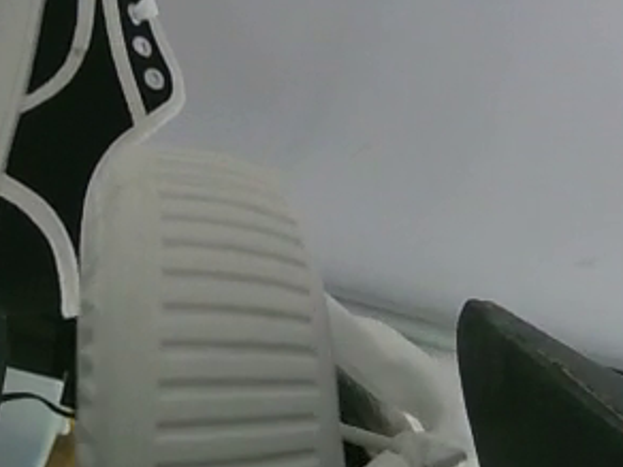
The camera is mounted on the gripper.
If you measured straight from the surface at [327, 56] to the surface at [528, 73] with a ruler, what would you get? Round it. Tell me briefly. My estimate is 0.16 m.
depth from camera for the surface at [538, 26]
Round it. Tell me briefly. Somewhere near 0.64 m.
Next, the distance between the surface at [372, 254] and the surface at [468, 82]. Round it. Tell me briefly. About 0.20 m, straight-line.
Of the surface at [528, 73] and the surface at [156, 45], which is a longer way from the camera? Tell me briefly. The surface at [528, 73], I'd say.
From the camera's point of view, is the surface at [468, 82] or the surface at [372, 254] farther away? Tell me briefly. That would be the surface at [372, 254].
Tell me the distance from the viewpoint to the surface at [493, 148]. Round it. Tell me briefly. It's 0.71 m away.
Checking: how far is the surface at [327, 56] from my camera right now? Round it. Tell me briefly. Looks like 0.66 m.
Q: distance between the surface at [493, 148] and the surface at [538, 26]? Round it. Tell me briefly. Estimated: 0.11 m.
